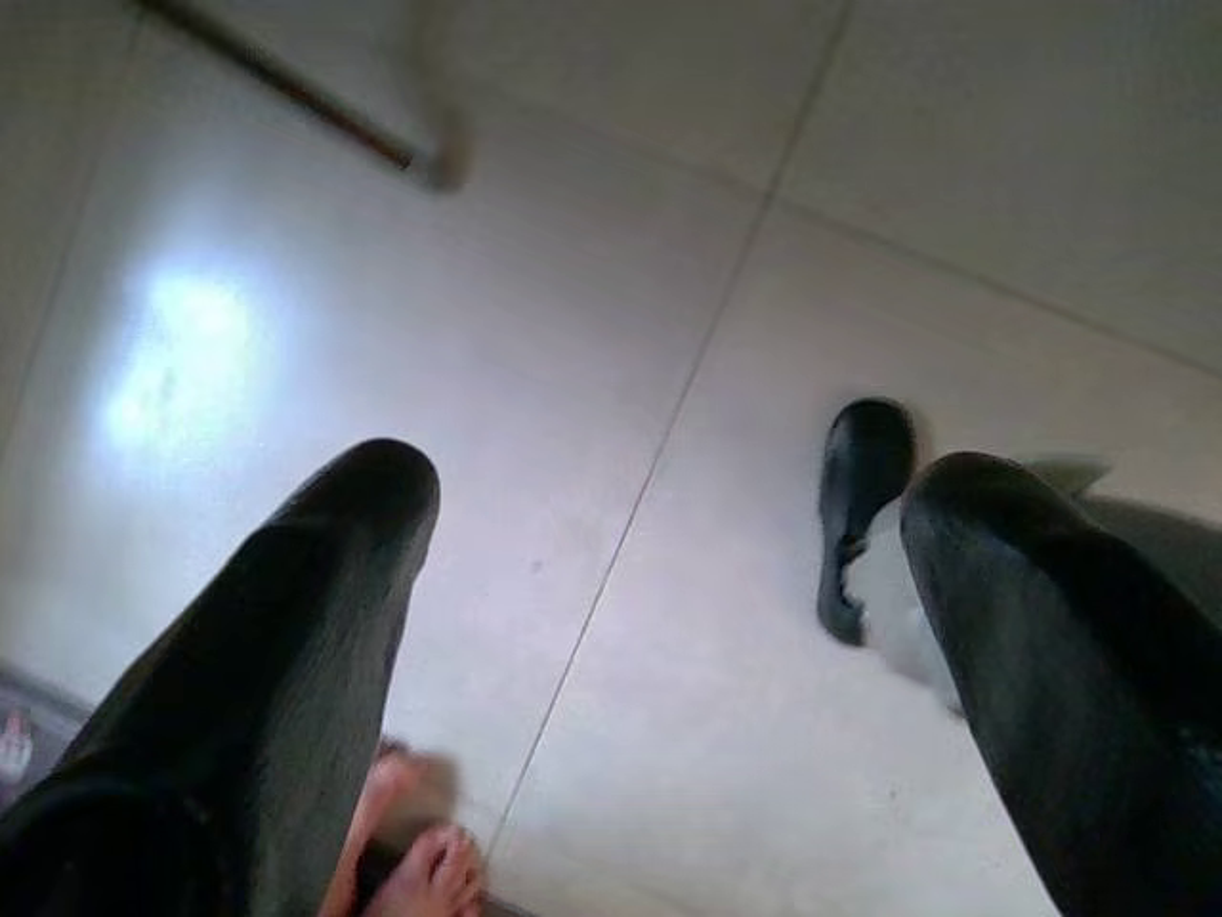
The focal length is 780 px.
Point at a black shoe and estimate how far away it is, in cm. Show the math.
Pixel: (858, 505)
Opposite edges: (826, 629), (883, 399)
Size in the image = √((883 − 826)² + (629 − 399)²) = 237 px
Physical size ≈ 18.6 cm
Distance from the camera = focal length × physical size / size in the image = 780 × 18.6 / 237 = 61.2 cm
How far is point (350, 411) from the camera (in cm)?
67.7
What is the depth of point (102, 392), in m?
0.725
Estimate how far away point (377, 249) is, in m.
0.661
